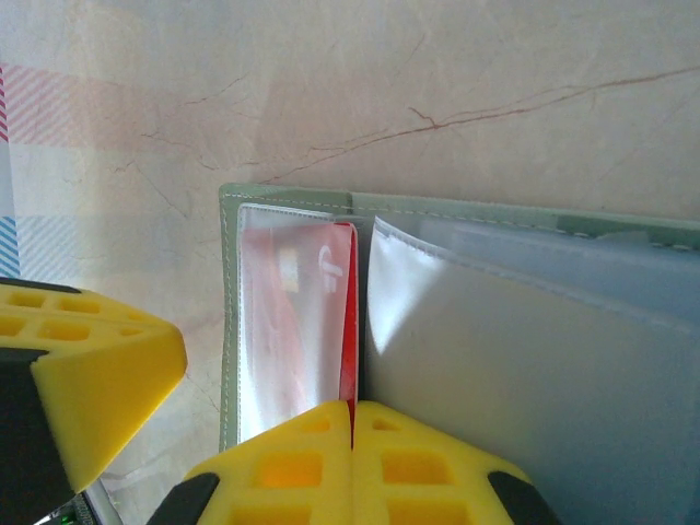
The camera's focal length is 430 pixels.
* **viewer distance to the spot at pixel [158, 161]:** 181 mm
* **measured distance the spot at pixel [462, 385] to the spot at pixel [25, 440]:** 91 mm
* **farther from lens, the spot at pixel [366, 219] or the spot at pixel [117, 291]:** The spot at pixel [117, 291]
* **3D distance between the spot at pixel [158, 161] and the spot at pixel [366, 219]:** 124 mm
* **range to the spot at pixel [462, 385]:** 76 mm
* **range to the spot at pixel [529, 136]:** 72 mm
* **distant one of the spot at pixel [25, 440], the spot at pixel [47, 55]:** The spot at pixel [47, 55]
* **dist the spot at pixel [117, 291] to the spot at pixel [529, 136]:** 232 mm
